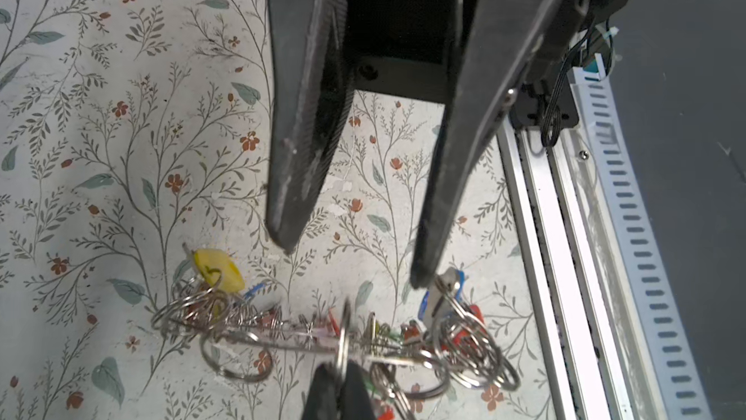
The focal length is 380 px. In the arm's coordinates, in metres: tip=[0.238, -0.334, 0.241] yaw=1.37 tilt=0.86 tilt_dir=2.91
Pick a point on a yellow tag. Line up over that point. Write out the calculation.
Yellow tag: pixel (217, 266)
Where the gripper would land: (319, 355)
Offset right in the image ≈ -0.087 m
Offset up in the image ≈ 0.064 m
Image right, in the arm's axes = (cos(yaw), sin(yaw)) = (cos(1.37), sin(1.37)) = (0.199, 0.980)
Image up, in the arm's axes = (-sin(yaw), cos(yaw)) = (-0.980, 0.199)
Move = offset right * image right + offset up * image up = -0.087 * (0.199, 0.980) + 0.064 * (-0.980, 0.199) = (-0.080, -0.073) m
New position = tip + move = (0.238, -0.334) + (-0.080, -0.073) = (0.158, -0.407) m
Distance to move = sqrt((-0.080)^2 + (-0.073)^2) = 0.108 m
Already lined up (within 0.02 m)? 0.108 >= 0.02, so no
